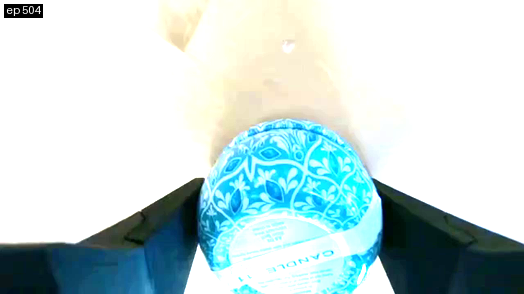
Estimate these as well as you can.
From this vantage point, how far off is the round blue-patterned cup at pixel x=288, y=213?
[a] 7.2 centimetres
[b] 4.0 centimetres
a
